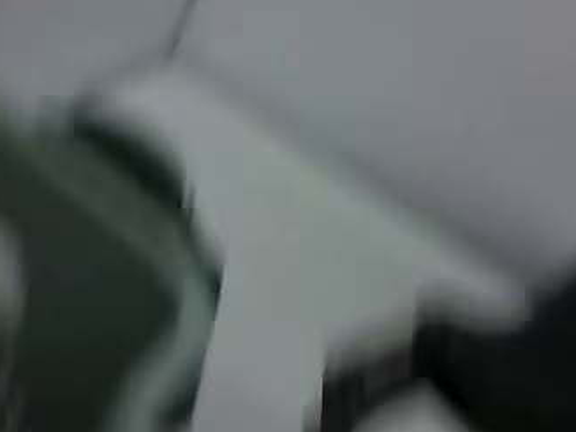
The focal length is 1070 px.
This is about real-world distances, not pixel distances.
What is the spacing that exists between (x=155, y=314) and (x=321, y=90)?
22.34 inches

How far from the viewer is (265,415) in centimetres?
60.4

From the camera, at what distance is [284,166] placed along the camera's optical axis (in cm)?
86.4

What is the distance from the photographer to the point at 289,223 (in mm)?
795

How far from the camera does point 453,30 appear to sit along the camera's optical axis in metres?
0.819

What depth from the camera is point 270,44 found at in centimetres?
86.8

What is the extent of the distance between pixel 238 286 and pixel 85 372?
349 millimetres

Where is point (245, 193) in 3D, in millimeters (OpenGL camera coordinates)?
(-31, 17, -800)

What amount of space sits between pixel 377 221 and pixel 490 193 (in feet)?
0.290

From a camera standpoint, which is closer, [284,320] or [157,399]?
[157,399]

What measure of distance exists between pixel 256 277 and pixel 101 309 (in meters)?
0.380

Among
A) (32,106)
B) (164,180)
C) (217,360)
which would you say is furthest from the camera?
(32,106)

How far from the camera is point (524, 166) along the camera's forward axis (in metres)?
0.840

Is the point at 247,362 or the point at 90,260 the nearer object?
the point at 90,260

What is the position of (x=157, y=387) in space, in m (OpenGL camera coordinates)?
(-0.034, -0.045, -0.279)

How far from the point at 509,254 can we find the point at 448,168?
0.273 ft

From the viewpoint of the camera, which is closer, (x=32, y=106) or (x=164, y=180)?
(x=164, y=180)

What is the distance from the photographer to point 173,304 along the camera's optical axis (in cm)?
31.3

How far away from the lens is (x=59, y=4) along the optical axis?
68.2 centimetres

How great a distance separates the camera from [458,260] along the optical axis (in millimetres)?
865

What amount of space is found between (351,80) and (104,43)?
202mm

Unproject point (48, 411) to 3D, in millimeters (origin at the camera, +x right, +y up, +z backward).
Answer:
(-81, -67, -361)

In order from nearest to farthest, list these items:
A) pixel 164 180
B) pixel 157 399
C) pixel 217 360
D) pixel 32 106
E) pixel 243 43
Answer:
pixel 157 399 → pixel 164 180 → pixel 217 360 → pixel 32 106 → pixel 243 43
